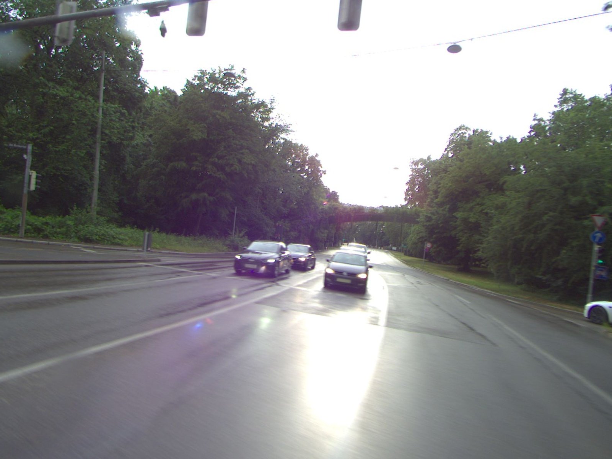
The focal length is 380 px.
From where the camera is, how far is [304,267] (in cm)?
2069

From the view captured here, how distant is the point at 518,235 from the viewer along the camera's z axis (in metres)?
24.8

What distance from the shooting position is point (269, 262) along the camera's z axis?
1493 cm

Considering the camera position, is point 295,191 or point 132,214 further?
point 295,191

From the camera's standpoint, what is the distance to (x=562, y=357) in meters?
7.62

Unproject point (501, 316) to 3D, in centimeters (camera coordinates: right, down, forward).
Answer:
(661, 284, 1310)

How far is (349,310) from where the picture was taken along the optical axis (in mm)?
9874

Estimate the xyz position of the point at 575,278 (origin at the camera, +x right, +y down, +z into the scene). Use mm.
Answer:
(14174, 2501, 20618)

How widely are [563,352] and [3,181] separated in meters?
27.2

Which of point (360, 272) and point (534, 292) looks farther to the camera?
point (534, 292)

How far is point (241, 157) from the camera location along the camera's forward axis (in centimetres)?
3509

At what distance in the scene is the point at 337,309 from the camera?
9.90m

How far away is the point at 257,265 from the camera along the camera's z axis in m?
14.7

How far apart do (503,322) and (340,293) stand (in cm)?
502

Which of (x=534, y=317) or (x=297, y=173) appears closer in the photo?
(x=534, y=317)

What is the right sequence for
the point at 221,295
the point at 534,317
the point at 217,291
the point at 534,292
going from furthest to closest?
the point at 534,292
the point at 534,317
the point at 217,291
the point at 221,295

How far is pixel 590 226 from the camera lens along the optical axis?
2254 centimetres

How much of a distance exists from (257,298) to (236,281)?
3.09 meters

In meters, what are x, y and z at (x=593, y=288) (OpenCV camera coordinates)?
(15.26, 3.06, 20.85)

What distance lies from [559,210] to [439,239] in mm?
26369

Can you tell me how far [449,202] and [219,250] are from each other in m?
30.5

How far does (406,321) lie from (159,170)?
31.1 m

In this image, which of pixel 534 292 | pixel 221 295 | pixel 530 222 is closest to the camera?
pixel 221 295
